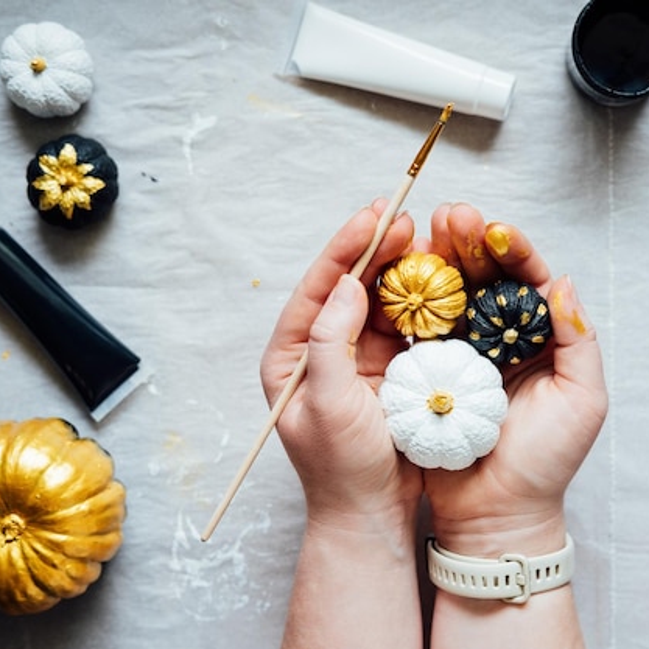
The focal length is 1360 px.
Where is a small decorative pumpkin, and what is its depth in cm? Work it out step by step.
Location: (442, 403)
Edge pixels: (417, 343), (469, 466)
Size in pixels = √((469 − 417)² + (466 − 343)²) = 134 px
Actual size ≈ 5.5 cm
Depth = focal length × actual size ÷ size in pixels = 1360 × 5.5 ÷ 134 = 55.8 cm
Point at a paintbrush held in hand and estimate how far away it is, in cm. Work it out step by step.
Location: (304, 360)
Edge pixels: (204, 540), (453, 105)
Size in pixels = √((453 − 204)² + (540 − 105)²) = 501 px
Actual size ≈ 21.0 cm
Depth = focal length × actual size ÷ size in pixels = 1360 × 21.0 ÷ 501 = 57.0 cm
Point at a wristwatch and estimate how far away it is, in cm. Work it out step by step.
Location: (500, 573)
Edge pixels: (430, 573), (573, 571)
Size in pixels = √((573 − 430)² + (573 − 571)²) = 143 px
Actual size ≈ 6.1 cm
Depth = focal length × actual size ÷ size in pixels = 1360 × 6.1 ÷ 143 = 58.0 cm
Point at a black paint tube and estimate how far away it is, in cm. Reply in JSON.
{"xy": [49, 313], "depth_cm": 63.3}
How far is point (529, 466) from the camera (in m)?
0.579
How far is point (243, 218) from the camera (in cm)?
64.8
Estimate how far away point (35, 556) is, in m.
0.592
